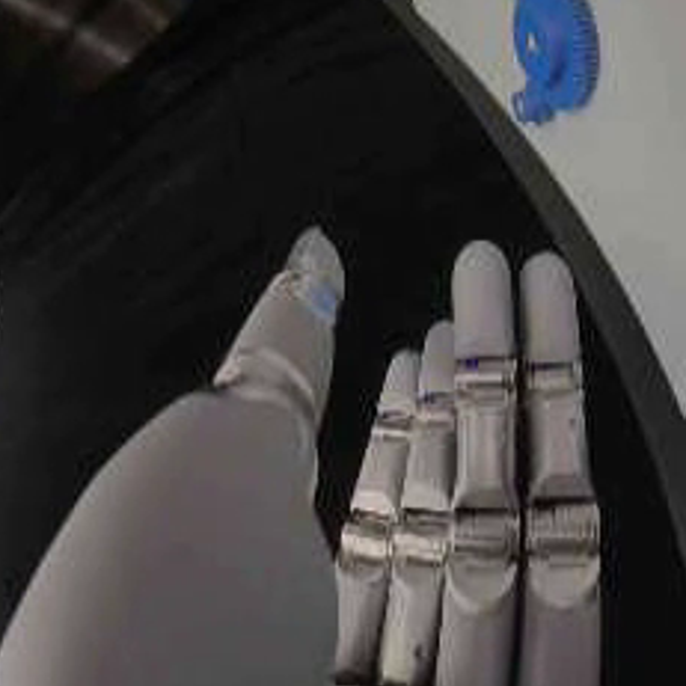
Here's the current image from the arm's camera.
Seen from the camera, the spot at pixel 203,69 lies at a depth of 1570 mm.
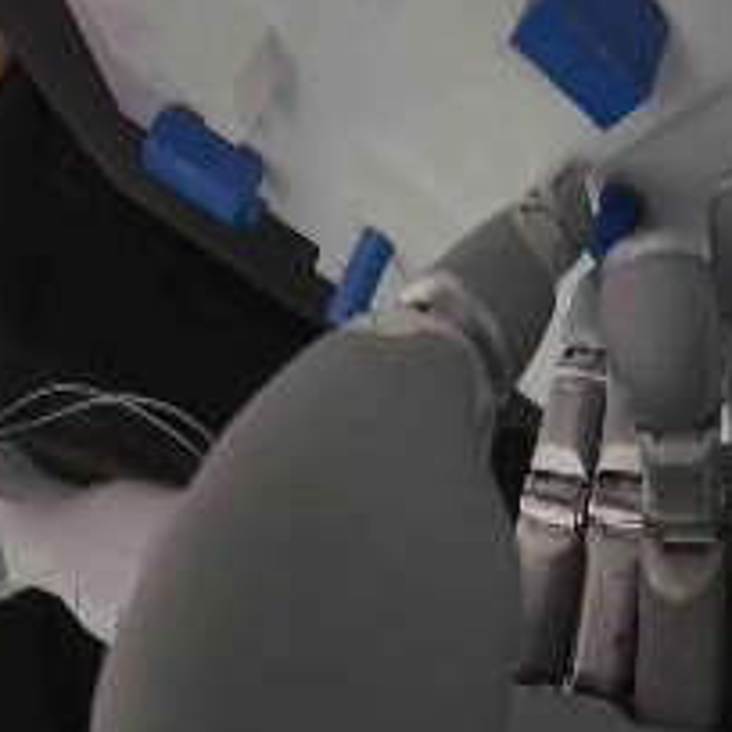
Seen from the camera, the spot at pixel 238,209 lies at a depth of 253 mm.
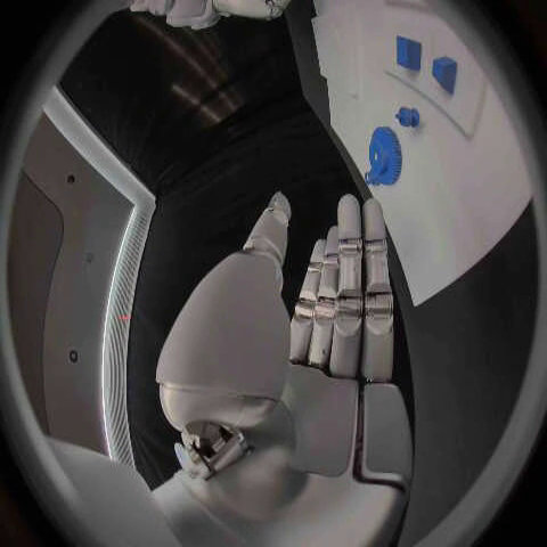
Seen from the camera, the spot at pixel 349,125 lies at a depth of 231 mm.
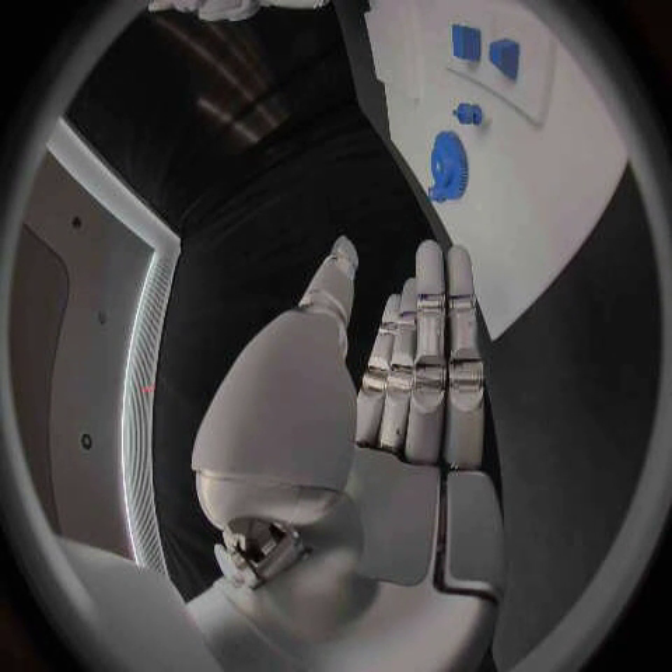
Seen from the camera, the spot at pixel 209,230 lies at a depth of 1520 mm.
